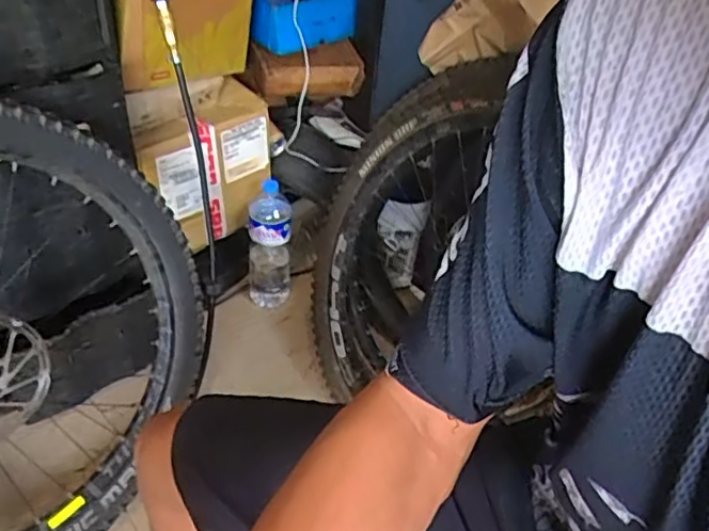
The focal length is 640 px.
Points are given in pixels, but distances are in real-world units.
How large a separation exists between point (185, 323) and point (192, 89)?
1.414 feet

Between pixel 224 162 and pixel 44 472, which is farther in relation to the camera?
pixel 224 162

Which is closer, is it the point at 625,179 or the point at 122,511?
the point at 625,179

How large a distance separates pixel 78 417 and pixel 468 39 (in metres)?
0.948

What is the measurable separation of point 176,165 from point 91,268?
0.232 m

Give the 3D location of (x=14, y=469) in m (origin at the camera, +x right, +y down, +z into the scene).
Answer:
(-0.557, 0.335, 1.054)

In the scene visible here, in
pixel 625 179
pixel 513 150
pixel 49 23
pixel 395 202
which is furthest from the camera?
pixel 395 202

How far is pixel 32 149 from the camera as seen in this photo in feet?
2.711

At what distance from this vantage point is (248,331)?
4.504 feet

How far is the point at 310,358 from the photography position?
51.09 inches

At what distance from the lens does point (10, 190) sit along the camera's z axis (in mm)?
920

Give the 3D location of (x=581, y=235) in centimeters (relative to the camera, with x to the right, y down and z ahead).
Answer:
(9.8, -1.3, 27.8)

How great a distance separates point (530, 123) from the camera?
285 mm

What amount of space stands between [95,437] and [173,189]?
1.491ft

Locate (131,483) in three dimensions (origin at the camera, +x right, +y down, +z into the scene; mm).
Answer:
(-351, 344, 1014)

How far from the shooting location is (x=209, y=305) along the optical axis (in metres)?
1.072

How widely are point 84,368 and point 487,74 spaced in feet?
2.862

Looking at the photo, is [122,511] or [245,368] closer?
[122,511]

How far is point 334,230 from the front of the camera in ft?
4.079

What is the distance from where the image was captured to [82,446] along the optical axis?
1.096 m

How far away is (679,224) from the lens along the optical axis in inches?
9.64

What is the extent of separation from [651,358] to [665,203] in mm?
68

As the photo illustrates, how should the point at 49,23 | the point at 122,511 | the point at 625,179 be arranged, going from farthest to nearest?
the point at 122,511
the point at 49,23
the point at 625,179
